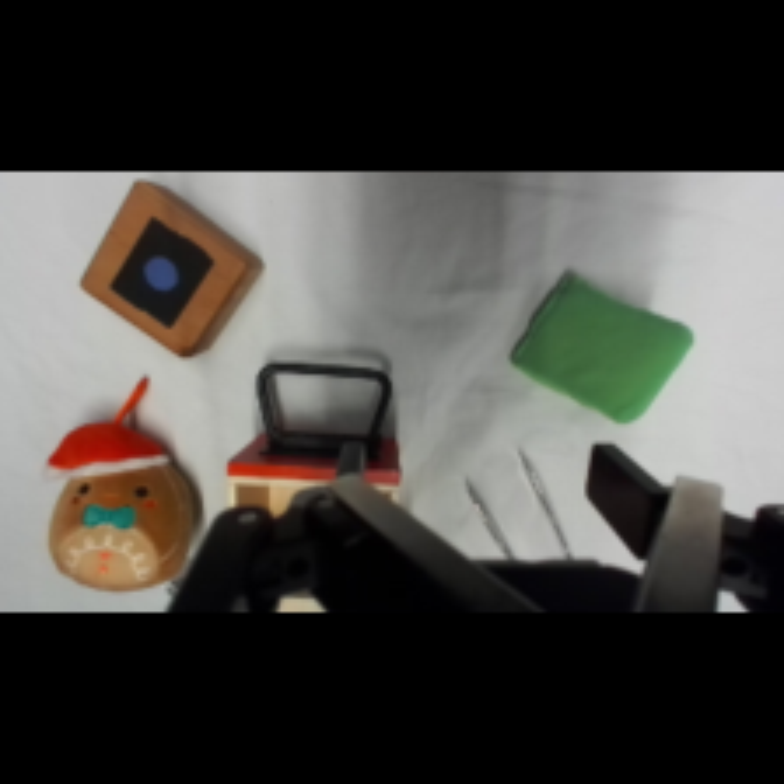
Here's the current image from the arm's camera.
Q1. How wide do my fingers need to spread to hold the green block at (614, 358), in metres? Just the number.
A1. 0.074

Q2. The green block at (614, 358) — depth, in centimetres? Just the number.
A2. 31.3

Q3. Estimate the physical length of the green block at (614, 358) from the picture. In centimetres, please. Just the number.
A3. 10.4

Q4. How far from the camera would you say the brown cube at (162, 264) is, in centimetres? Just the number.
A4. 30.4

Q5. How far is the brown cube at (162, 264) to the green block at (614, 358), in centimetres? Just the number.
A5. 33.5

